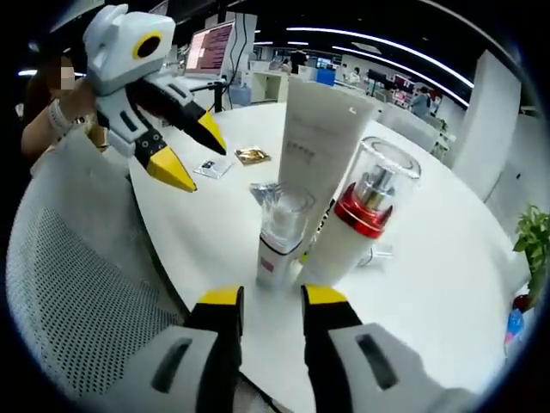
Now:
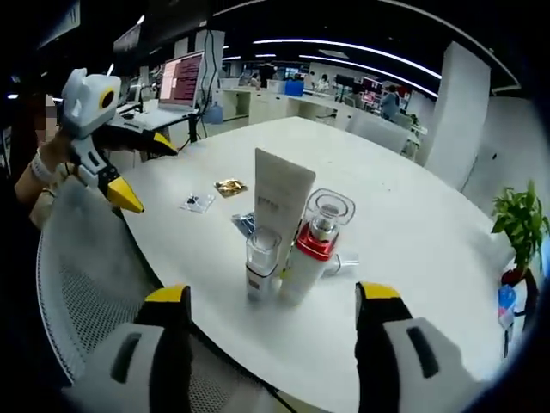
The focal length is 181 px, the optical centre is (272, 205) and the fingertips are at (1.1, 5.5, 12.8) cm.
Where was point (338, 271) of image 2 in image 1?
[369, 263]
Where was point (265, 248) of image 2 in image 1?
[291, 209]
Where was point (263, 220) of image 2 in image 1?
[291, 175]
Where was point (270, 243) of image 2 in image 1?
[299, 203]
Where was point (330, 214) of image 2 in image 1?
[390, 168]
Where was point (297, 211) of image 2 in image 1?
[341, 163]
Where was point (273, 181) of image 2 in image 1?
[312, 119]
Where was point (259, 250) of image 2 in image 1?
[284, 210]
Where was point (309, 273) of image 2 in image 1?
[345, 255]
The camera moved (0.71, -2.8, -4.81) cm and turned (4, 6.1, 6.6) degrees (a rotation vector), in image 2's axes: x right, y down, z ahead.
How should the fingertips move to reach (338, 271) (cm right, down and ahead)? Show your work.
In image 1: (369, 263)
Lens distortion: too large to triangulate
Depth ≈ 26.9 cm
Right of the camera ≈ 10.8 cm
Down from the camera ≈ 10.8 cm
From the fingertips = (right, down, depth) − fingertips = (10.8, 10.8, 26.9) − (1.1, 5.5, 12.8) = (9.7, 5.3, 14.1) cm
Between the fingers? no
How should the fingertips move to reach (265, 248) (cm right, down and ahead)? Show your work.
In image 1: (291, 209)
Lens distortion: small
Corrected for the turn = (291, 209) rotated by (-4, -6.1, -6.6) degrees = (273, 221)
Parallax in y = 221 − 248 = -27 px
Pixels from centre = 221 − 205 = 16 px
Depth = (focal length × move down − pixels from centre × move ahead) ÷ parallax = (181 × (-2.8) − 16 × (-4.81)) ÷ (-27) = (-506.8 − (-76.96)) ÷ (-27) = -429.84 ÷ (-27) = 15.9 cm
Right of the camera = (x − centre x) × depth ÷ focal length = (265 − 272) × 15.9 ÷ 181 = -0.6 cm
Down from the camera = (y − centre y) × depth ÷ focal length = (248 − 205) × 15.9 ÷ 181 = 3.8 cm
From the fingertips = (right, down, depth) − fingertips = (-0.6, 3.8, 15.9) − (1.1, 5.5, 12.8) = (-1.7, -1.7, 3.1) cm
Between the fingers? no
